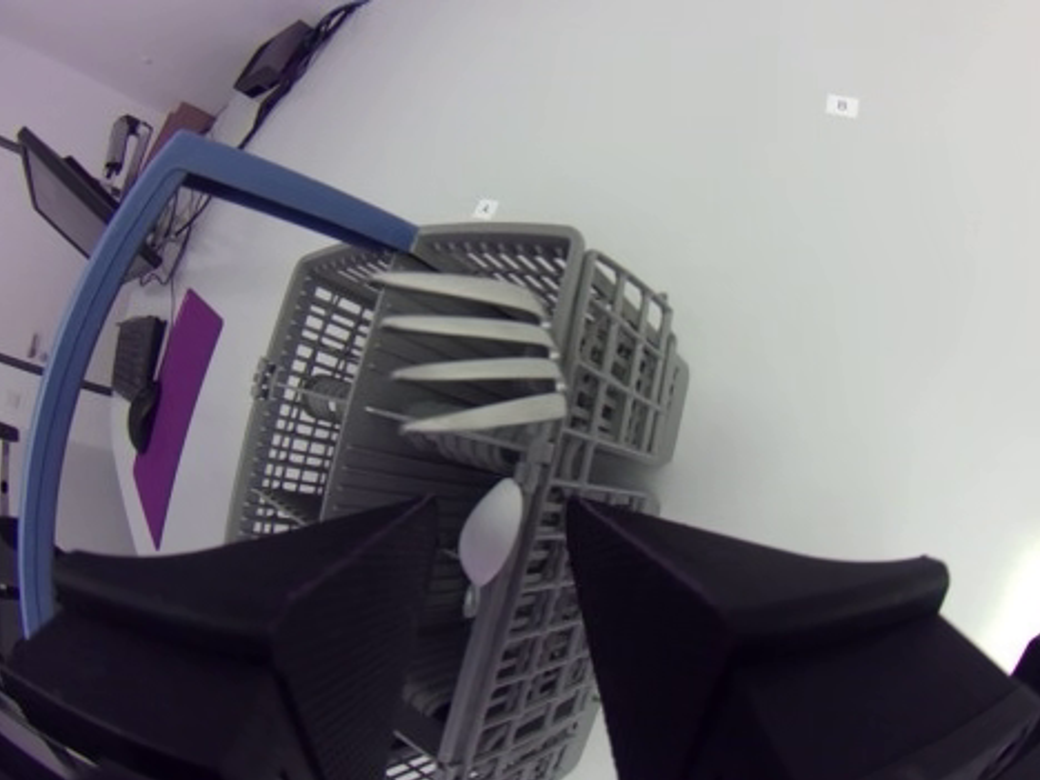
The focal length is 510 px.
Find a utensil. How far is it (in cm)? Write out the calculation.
Position in the image: (492, 545)
Edge pixels: (465, 525), (513, 549)
Apparent size = √((513 − 465)² + (549 − 525)²) = 54 px
Physical size ≈ 1.3 cm
Distance = focal length × physical size / apparent size = 510 × 1.3 / 54 = 12.3 cm
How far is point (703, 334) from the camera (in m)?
0.220
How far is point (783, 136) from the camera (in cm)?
21.5
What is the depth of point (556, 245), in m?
0.140
